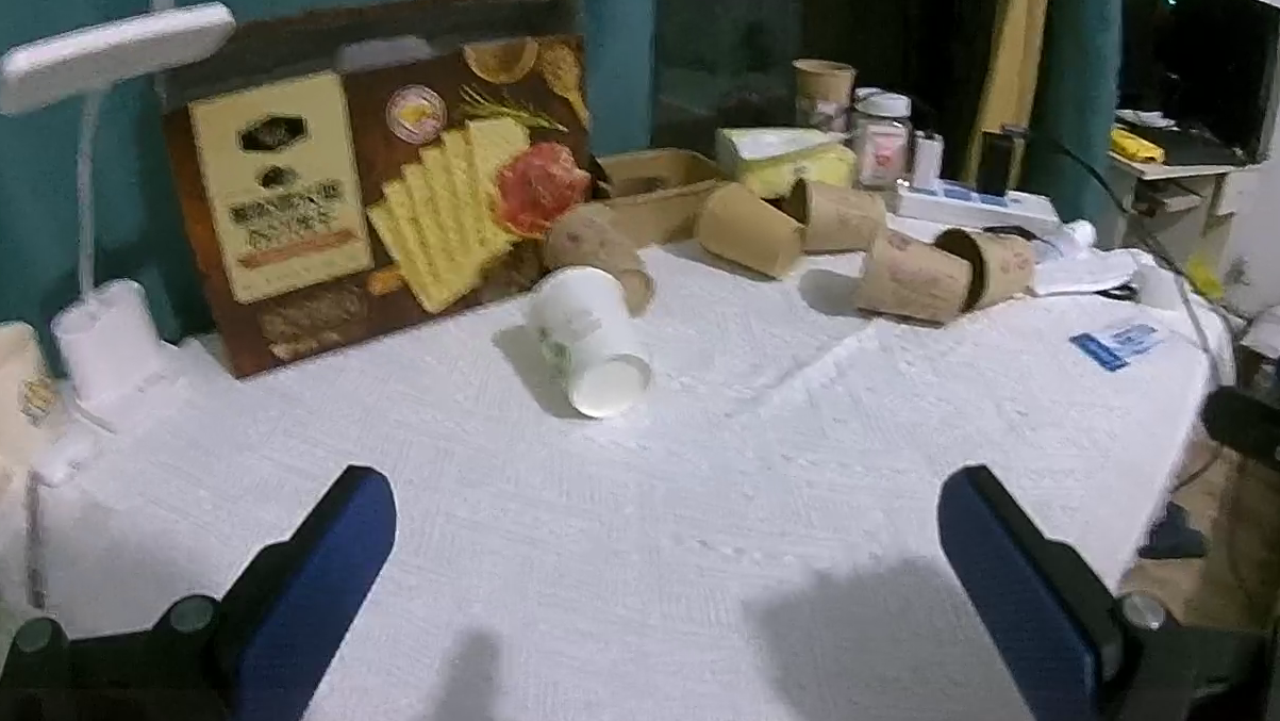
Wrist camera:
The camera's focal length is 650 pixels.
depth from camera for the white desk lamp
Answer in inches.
15
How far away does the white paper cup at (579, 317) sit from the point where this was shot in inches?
16
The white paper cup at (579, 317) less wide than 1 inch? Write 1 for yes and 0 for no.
0
